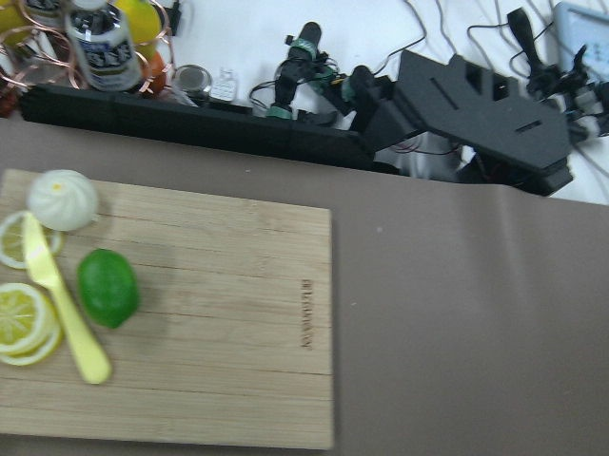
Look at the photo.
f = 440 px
1. Range to the surface at (130, 259), in cm?
Approx. 43.6 centimetres
2. dist the surface at (108, 285) to the surface at (108, 195), in cm?
Approx. 11.8 centimetres
3. Determine whether the surface at (423, 210) is located at a distance greater than 70 centimetres from the camera.
Nope
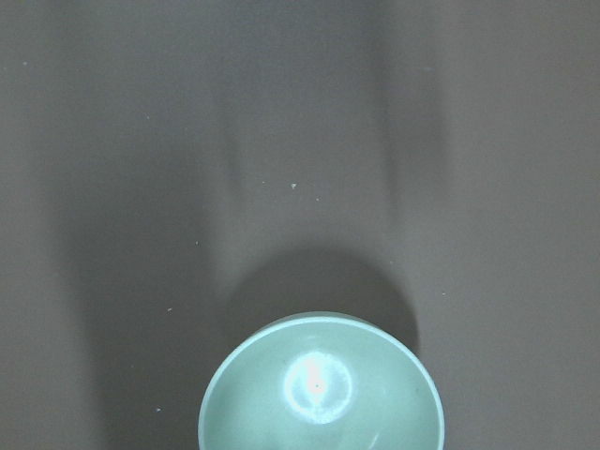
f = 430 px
4. Range to the surface at (449, 133), in cm?
Approx. 27.2 centimetres
5. dist the surface at (57, 357) to the surface at (7, 337), in cm?
Approx. 3.5 centimetres
6. Determine whether the surface at (45, 191) is located at a distance greater than 57 centimetres from the camera.
Nope
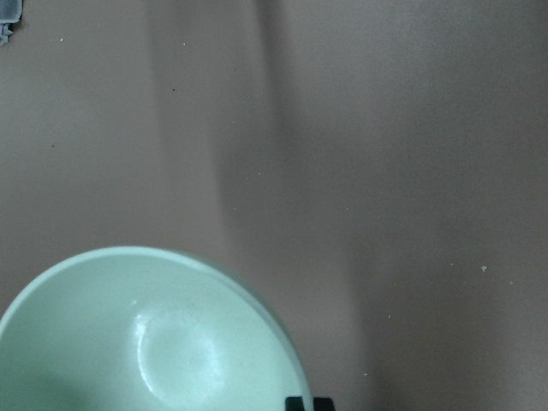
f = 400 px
7. Range to the surface at (184, 67), in cm?
Approx. 37.1 centimetres
8. dist the surface at (371, 165) to the surface at (392, 259), in cm?
Approx. 7.1 centimetres
9. Determine whether the surface at (481, 52) is located at a distance greater than 40 centimetres from the camera.
Nope
